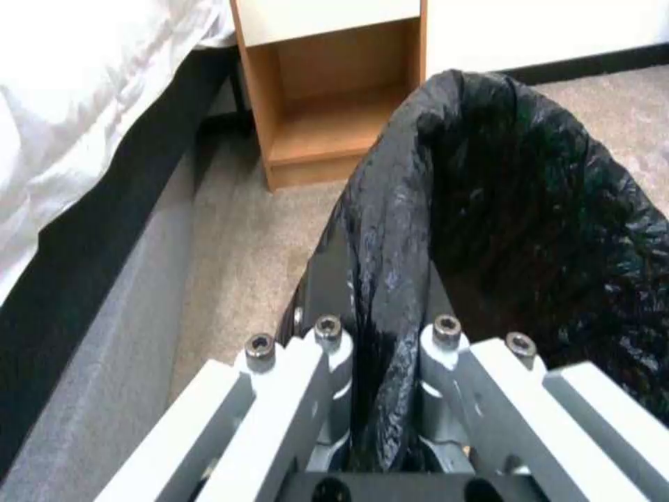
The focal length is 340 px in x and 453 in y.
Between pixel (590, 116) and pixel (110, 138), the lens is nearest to pixel (110, 138).
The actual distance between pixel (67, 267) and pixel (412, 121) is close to 38.3 centimetres.
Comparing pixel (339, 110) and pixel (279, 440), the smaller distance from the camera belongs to pixel (279, 440).
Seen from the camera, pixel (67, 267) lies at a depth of 35.6 centimetres.
